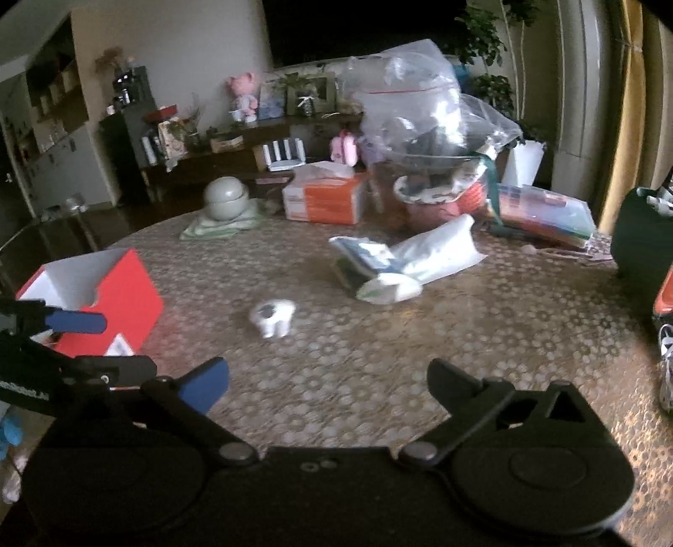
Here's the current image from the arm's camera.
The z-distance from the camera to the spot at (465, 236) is 0.398m.
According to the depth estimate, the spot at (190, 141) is 2.104m from the camera.
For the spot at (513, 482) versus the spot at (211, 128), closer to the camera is the spot at (513, 482).
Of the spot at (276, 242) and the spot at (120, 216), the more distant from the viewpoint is the spot at (120, 216).
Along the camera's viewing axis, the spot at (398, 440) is 0.237m out.
